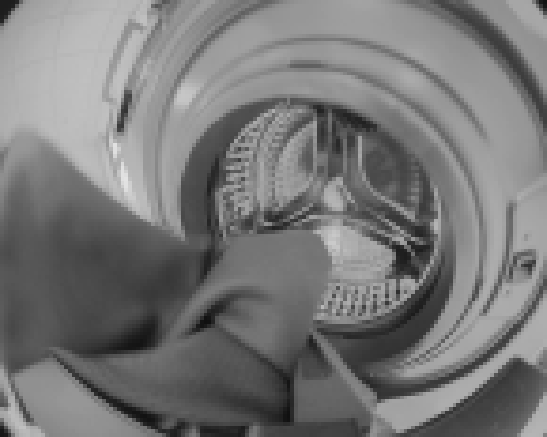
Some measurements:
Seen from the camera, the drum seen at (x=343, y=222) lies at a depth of 15.2 inches.
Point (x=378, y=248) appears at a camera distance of 14.0 inches.
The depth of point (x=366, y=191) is 13.0 inches.
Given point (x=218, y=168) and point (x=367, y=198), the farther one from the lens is point (x=367, y=198).
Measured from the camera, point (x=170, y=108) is 5.5 inches away.
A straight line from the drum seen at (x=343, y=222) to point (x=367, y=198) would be 3.2 inches long.
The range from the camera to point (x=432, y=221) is 10.4 inches.
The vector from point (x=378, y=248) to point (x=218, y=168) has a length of 14.9 inches.
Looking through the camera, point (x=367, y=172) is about 12.5 inches away.
